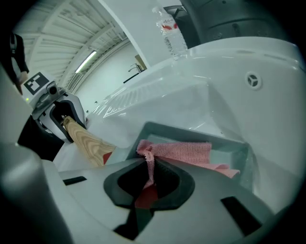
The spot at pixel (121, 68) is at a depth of 2615 mm.
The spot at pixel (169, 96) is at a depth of 152 mm.
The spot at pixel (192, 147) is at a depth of 106 mm.
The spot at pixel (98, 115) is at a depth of 174 mm.
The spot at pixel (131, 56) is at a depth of 2498 mm.
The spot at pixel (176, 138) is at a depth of 124 mm.
